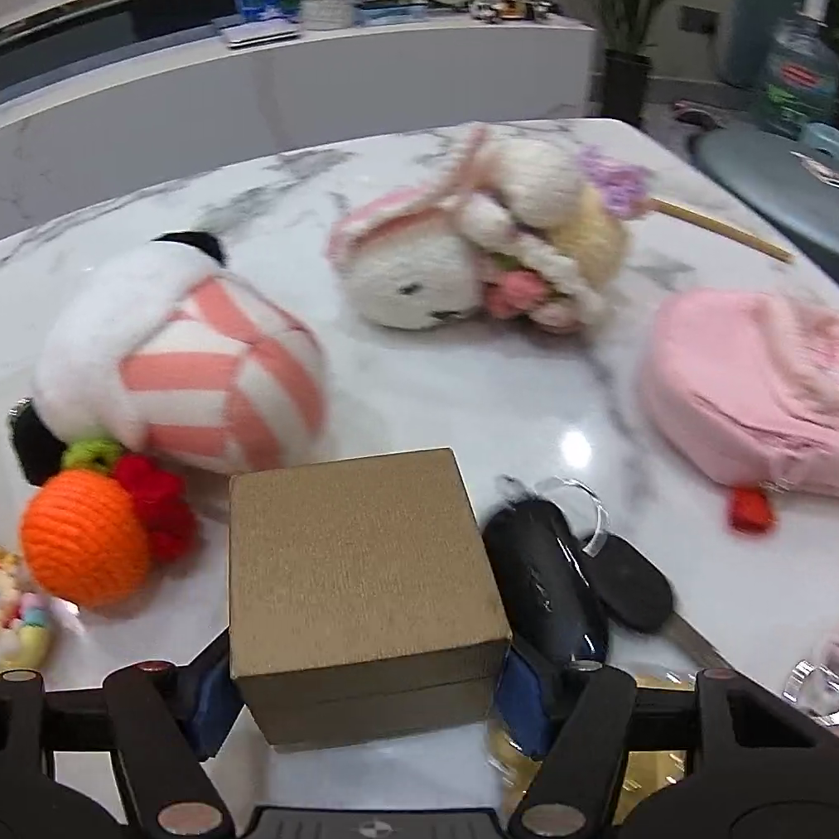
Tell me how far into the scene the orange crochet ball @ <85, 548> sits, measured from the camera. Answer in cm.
Estimated at 15.9 cm.
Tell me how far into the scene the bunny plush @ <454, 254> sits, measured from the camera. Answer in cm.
Estimated at 21.3 cm.
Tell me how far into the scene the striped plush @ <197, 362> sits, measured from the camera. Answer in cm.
Estimated at 15.8 cm.
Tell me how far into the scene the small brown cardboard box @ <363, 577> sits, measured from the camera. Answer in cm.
Estimated at 12.6 cm.
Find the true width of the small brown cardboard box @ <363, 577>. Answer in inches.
Probably around 2.1 in.
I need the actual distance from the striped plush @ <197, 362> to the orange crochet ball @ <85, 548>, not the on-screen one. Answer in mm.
They're about 60 mm apart.
